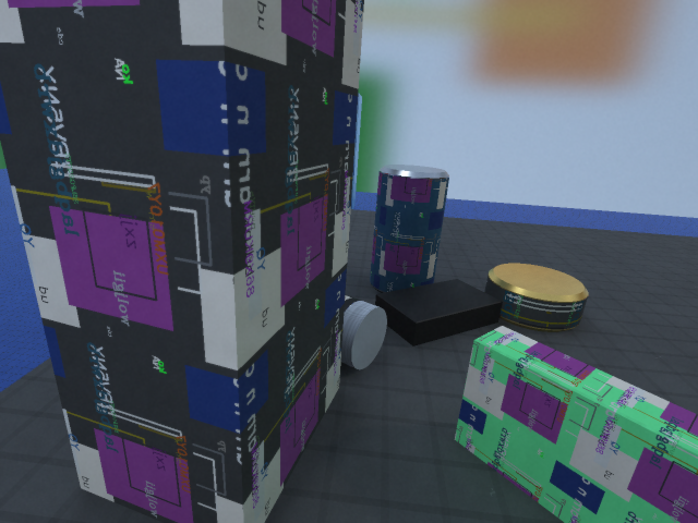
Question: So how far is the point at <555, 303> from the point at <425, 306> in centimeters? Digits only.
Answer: 10.8

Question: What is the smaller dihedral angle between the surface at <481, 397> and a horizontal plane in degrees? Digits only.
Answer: 90

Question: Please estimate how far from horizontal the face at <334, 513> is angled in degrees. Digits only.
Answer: 0

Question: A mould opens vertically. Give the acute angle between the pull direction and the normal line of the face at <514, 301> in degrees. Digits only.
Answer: 90

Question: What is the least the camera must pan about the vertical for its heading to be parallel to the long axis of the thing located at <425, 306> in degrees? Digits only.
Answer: 59

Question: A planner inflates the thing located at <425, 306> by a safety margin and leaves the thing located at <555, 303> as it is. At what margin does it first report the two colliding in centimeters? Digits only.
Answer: 0.5

